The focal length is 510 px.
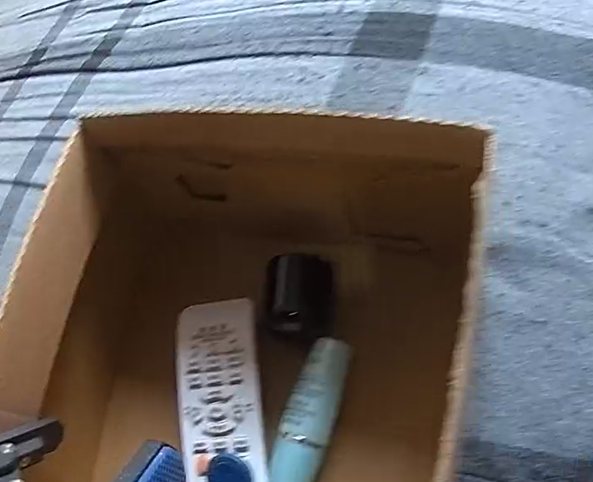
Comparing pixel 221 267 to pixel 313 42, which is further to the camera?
pixel 313 42

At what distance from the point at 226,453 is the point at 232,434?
10 mm

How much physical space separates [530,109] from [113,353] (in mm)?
313

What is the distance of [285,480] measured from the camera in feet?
0.780

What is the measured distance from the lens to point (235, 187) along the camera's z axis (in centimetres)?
28.2

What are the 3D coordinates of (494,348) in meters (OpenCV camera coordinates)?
(0.104, 0.057, 0.254)

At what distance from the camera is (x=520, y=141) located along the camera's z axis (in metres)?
0.300

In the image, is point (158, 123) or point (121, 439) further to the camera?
point (121, 439)

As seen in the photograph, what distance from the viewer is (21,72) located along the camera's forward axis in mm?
527

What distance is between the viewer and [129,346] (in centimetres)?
31.6

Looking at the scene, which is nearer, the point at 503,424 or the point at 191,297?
the point at 503,424

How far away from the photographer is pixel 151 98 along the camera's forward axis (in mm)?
427

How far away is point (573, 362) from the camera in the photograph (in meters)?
0.237

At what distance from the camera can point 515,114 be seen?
1.016 ft

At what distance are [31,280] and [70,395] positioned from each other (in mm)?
74

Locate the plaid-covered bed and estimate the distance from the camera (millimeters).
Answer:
(573, 53), 319 millimeters

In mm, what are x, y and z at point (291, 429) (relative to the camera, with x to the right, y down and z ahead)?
(-4, 94, 246)

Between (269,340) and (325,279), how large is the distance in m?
0.050
